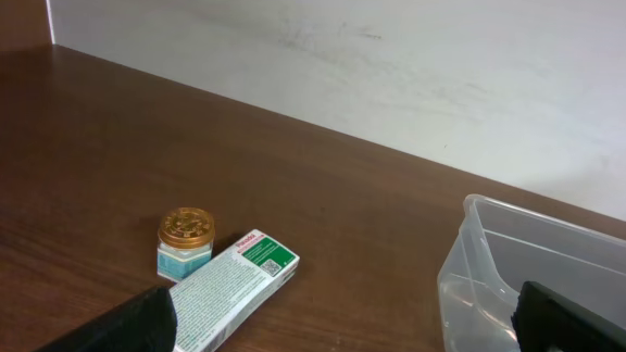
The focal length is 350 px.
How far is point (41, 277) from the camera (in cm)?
25.3
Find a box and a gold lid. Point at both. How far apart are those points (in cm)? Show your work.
Box: at (218, 296), depth ≈ 24.8 cm
Gold lid: at (187, 226), depth ≈ 26.6 cm
Gap across the image ≈ 5.6 cm
Depth gap = 26.6 − 24.8 = 1.8 cm
Straight-line distance = √(gap across the image² + depth gap²) = √(5.6² + 1.8²) = 5.9 cm
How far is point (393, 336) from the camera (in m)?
0.297
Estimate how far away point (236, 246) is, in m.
0.293
